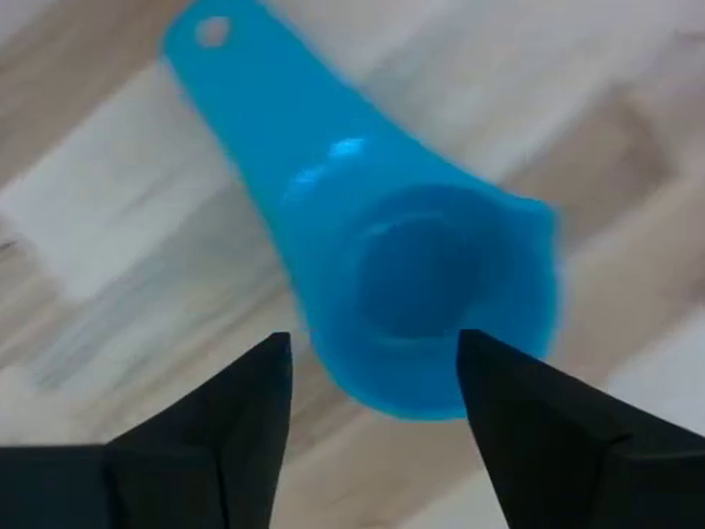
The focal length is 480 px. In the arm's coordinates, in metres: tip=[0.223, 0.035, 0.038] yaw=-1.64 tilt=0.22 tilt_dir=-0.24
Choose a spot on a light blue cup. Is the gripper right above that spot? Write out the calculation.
Light blue cup: pixel (419, 250)
Going straight down, the gripper lands at: (362, 323)
Offset right in the picture ≈ 0.017 m
Offset up in the picture ≈ 0.020 m
Picture right, in the arm's axes = (cos(yaw), sin(yaw)) = (cos(-1.64), sin(-1.64)) = (-0.069, -0.998)
Picture up, in the arm's axes = (-sin(yaw), cos(yaw)) = (0.998, -0.069)
Move = offset right * picture right + offset up * picture up = 0.017 * (-0.069, -0.998) + 0.020 * (0.998, -0.069) = (0.019, -0.018) m
Target = tip + move = (0.223, 0.035) + (0.019, -0.018) = (0.242, 0.017) m
Distance to move = sqrt(0.019^2 + (-0.018)^2) = 0.026 m
Lined up (within 0.02 m)? 0.026 >= 0.02, so no
